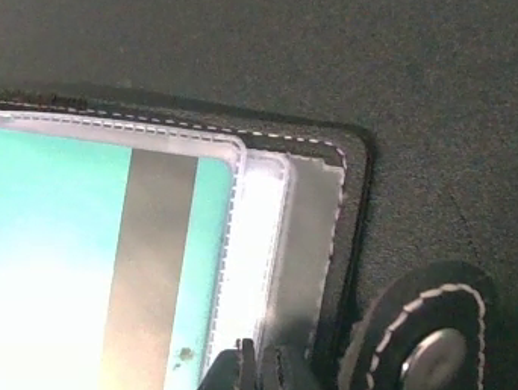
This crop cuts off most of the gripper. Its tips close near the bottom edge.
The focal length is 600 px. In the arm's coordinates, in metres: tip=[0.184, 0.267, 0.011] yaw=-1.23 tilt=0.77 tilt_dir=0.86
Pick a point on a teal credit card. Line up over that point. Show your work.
Teal credit card: at (74, 272)
Spot straight below the gripper: (259, 381)
Error right in the image ≈ -0.033 m
Error up in the image ≈ 0.018 m
Image right, in the arm's axes = (cos(yaw), sin(yaw)) = (cos(-1.23), sin(-1.23)) = (0.334, -0.942)
Image up, in the arm's axes = (-sin(yaw), cos(yaw)) = (0.942, 0.334)
Move = error right · image right + error up · image up = -0.033 · (0.334, -0.942) + 0.018 · (0.942, 0.334) = (0.006, 0.037) m
New position = tip + move = (0.184, 0.267) + (0.006, 0.037) = (0.190, 0.304) m
Distance to move = √(0.006² + 0.037²) = 0.037 m
Lined up before the move (within 0.02 m)? 0.037 ≥ 0.02, so no
